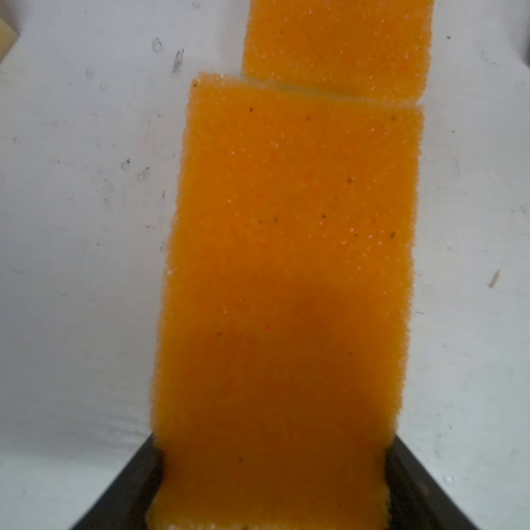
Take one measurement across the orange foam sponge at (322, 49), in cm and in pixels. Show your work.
Physical size ≈ 6.8 cm
Endpoints: (244, 49), (429, 49)
Apparent size = 429 - 244 = 185 px
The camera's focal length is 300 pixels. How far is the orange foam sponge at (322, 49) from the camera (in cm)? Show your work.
Depth = focal length * physical size / apparent size = 300 * 6.8 / 185 = 11.0 cm
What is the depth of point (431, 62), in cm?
13.1
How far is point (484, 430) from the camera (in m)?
0.124
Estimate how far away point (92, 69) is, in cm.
12.1
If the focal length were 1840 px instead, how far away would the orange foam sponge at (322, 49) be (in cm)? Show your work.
Depth = focal length * physical size / apparent size = 1840 * 6.8 / 185 = 67.6 cm
